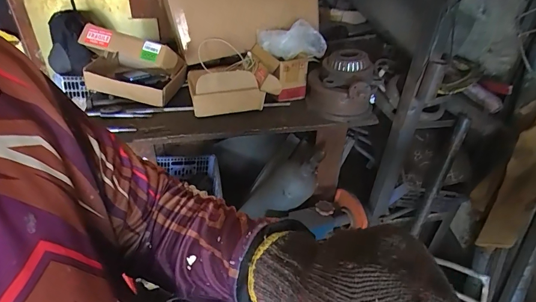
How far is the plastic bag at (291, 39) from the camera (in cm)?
122.0
